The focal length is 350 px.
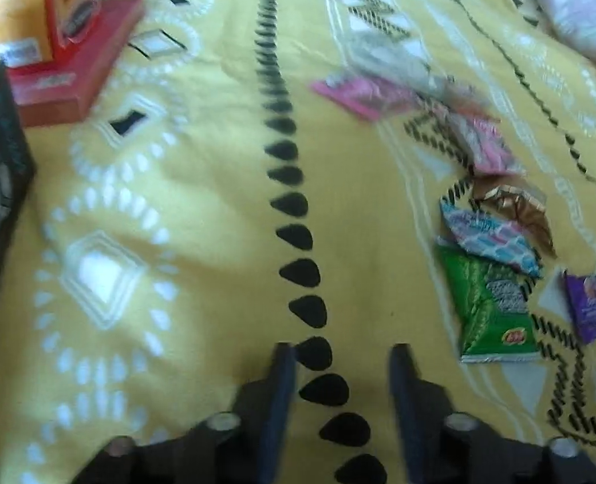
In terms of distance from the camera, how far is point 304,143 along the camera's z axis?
7.67 inches

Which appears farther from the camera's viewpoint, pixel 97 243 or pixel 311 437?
pixel 97 243

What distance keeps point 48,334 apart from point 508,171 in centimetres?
28.0

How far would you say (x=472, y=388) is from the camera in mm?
132

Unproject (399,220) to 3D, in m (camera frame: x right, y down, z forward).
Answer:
(0.053, -0.012, 0.179)

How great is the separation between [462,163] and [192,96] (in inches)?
7.25

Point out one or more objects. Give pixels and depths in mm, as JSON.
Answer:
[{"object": "purple packet", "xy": [593, 306], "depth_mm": 170}, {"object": "flat red box", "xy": [74, 63], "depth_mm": 179}, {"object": "green packet", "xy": [492, 309], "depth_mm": 153}, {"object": "teal-and-pink patterned packet", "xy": [492, 237], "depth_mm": 176}, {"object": "yellow patterned bedspread", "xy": [204, 229], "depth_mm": 152}, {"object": "gold wrapper", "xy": [513, 204], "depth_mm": 195}]

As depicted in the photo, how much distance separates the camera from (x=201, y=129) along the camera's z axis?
0.182 m

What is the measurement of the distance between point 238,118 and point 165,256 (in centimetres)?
9.6

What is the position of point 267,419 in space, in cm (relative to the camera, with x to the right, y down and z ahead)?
(-0.8, 4.3, 7.8)

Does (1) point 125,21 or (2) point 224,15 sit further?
(2) point 224,15

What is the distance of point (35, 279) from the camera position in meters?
0.122

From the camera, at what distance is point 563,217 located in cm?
22.2

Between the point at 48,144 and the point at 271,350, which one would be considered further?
the point at 48,144

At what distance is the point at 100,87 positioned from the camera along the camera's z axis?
0.187 m

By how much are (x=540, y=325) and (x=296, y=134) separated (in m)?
0.179

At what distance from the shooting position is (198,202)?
6.22 inches

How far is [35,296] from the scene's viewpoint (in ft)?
0.388
